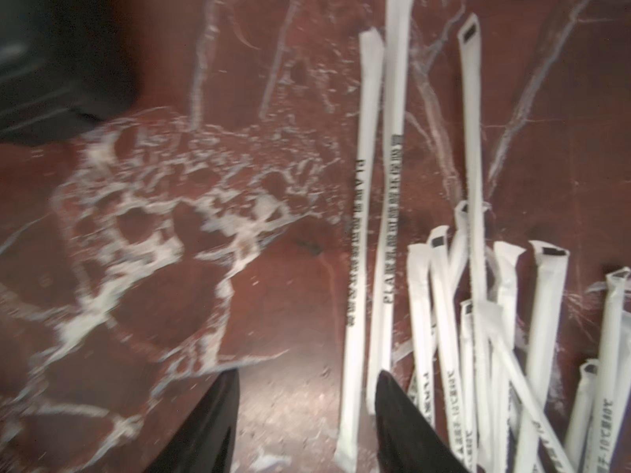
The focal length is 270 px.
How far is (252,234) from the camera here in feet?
0.53

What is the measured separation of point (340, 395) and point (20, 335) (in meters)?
0.20

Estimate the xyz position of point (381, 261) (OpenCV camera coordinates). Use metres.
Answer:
(0.040, 0.014, 0.162)

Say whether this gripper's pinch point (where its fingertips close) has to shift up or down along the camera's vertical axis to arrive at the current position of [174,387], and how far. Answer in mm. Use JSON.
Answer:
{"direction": "down", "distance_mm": 39}

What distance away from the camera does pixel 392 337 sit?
0.17m

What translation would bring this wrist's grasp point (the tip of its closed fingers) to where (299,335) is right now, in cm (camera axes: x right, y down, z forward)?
(-0.7, 0.7, 6.8)

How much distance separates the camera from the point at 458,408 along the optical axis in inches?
6.06

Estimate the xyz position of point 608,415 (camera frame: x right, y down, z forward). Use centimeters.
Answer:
(17.0, 9.7, 16.3)

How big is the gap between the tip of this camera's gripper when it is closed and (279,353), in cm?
7.3

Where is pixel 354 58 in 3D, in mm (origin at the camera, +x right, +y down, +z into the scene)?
(23, -99, 159)

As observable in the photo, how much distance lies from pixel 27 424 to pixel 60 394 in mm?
29

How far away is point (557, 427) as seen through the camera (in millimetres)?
170

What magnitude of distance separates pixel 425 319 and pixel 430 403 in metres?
0.05

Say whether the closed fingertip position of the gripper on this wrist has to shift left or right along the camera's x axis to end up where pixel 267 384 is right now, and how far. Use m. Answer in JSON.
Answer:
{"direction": "left", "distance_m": 0.026}

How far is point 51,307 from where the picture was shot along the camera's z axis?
159mm

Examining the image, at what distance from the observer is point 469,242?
162 mm

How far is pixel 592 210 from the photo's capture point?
6.50 inches

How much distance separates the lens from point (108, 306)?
16.0cm

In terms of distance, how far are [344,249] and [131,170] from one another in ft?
0.46

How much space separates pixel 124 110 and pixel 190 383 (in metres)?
0.16

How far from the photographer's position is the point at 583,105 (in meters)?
0.16

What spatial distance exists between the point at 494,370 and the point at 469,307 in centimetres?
3.5
